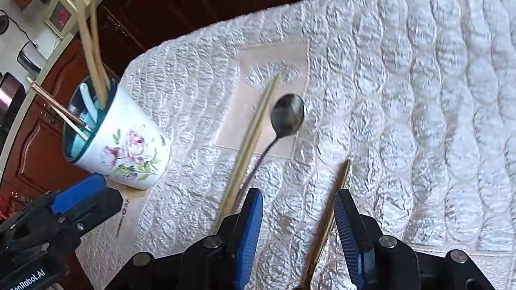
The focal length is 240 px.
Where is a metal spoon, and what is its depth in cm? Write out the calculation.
Pixel: (287, 112)
Endpoints: (234, 202), (299, 96)
Size in pixels = sqrt((299 - 234)^2 + (202 - 96)^2) = 124 px
Physical size: about 11.9 cm
Depth = focal length * physical size / size in pixels = 240 * 11.9 / 124 = 23.0 cm
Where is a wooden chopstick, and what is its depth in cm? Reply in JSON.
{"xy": [102, 91], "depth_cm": 19.6}
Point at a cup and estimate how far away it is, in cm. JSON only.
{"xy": [126, 148], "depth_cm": 22.7}
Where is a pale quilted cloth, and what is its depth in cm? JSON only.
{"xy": [463, 105], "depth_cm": 17.1}
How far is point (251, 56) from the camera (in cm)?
28.5
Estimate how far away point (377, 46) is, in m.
0.215
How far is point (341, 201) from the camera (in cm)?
10.8
